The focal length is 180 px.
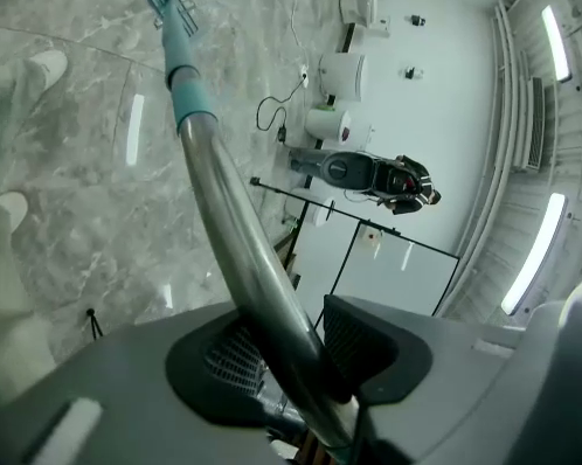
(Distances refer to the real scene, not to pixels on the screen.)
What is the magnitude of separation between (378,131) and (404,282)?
78.82 inches

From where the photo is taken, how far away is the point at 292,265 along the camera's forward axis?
304.5 centimetres

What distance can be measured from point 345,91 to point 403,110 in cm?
94.6

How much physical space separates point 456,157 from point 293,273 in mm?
3131

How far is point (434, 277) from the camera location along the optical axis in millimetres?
1172

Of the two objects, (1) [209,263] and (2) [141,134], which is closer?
(2) [141,134]

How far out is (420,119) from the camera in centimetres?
179.2

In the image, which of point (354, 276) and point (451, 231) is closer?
point (354, 276)

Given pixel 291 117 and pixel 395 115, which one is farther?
pixel 395 115

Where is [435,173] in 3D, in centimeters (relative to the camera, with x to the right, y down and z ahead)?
(201.0, -77.9, 194.2)

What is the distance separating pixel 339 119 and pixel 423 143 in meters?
1.360

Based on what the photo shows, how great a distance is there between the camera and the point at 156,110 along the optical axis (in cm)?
44.4

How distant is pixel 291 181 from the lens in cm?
202.6

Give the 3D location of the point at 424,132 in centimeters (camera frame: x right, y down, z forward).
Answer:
(184.7, -133.7, 182.8)

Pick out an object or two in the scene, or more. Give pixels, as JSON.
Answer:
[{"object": "metal pole", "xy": [230, 221]}, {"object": "teal collar", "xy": [191, 94]}]

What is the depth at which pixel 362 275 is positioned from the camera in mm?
1356

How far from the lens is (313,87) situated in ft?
4.936

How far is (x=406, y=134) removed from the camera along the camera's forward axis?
193.5 centimetres
